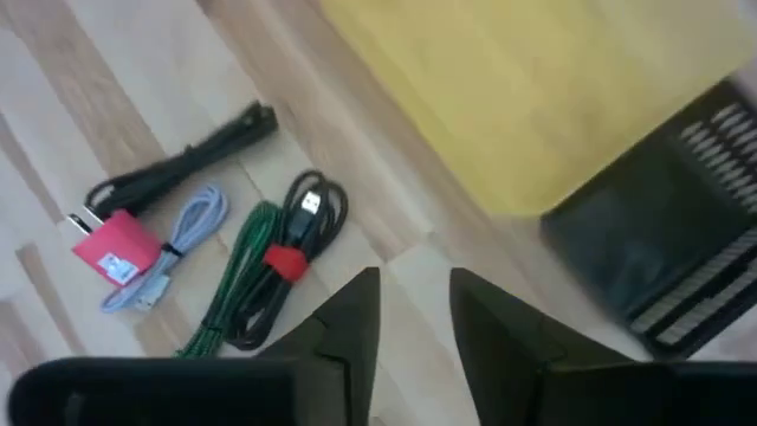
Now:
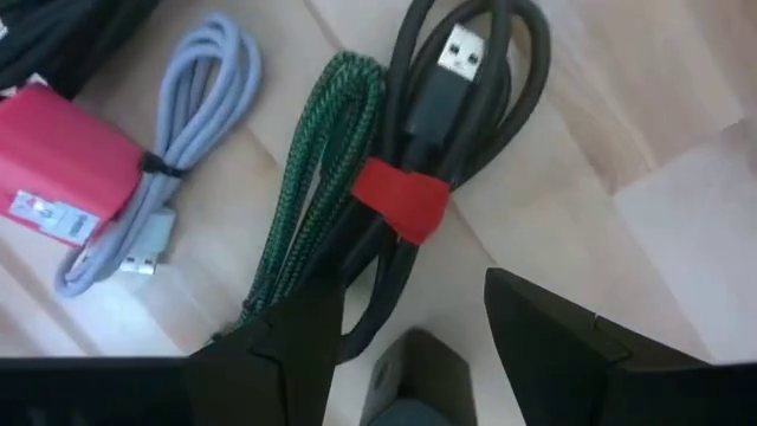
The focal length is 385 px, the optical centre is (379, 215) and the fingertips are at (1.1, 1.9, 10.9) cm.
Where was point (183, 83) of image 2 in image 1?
[189, 213]
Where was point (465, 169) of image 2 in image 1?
[314, 248]
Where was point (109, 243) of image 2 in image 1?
[136, 286]
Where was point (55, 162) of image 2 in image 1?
[127, 241]
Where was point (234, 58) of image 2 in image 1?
[216, 202]
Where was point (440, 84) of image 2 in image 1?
[301, 214]
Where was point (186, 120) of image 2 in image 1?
[187, 228]
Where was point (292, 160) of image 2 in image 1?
[236, 243]
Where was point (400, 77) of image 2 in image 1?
[286, 211]
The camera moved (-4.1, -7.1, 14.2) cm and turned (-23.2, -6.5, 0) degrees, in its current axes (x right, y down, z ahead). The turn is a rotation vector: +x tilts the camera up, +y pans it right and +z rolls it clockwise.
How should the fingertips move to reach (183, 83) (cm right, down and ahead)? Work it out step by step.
In image 1: (189, 213)
Lens distortion: small
Without the rotation = (189, 213) rotated by (23.2, 6.5, 0) degrees = (227, 52)
Shift in x = 227 - 183 = 44 px
Pixels from centre = 227 - 379 = -152 px
Depth = (focal length * move right - pixels from centre * move ahead) / shift = (385 * (-4.1) - (-152) * 14.2) / 44 = (-1578.5 - (-2158.4)) / 44 = 579.9 / 44 = 13.2 cm
Right of the camera = (x - centre x) * depth / focal length = (183 - 379) * 13.2 / 385 = -6.7 cm
Down from the camera = (y - centre y) * depth / focal length = (83 - 215) * 13.2 / 385 = -4.5 cm
Offset = (right, down, depth) - fingertips = (-6.7, -4.5, 13.2) - (1.1, 1.9, 10.9) = (-7.8, -6.4, 2.3) cm
Between the fingers? no
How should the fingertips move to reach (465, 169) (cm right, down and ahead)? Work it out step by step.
In image 1: (314, 248)
Lens distortion: small
Without the rotation = (314, 248) rotated by (23.2, 6.5, 0) degrees = (357, 88)
Shift in x = 357 - 465 = -108 px
Pixels from centre = 357 - 379 = -22 px
Depth = (focal length * move right - pixels from centre * move ahead) / shift = (385 * (-4.1) - (-22) * 14.2) / (-108) = (-1578.5 - (-312.4)) / (-108) = -1266.1 / (-108) = 11.7 cm
Right of the camera = (x - centre x) * depth / focal length = (465 - 379) * 11.7 / 385 = 2.6 cm
Down from the camera = (y - centre y) * depth / focal length = (169 - 215) * 11.7 / 385 = -1.4 cm
Offset = (right, down, depth) - fingertips = (2.6, -1.4, 11.7) - (1.1, 1.9, 10.9) = (1.5, -3.3, 0.8) cm
Between the fingers? no
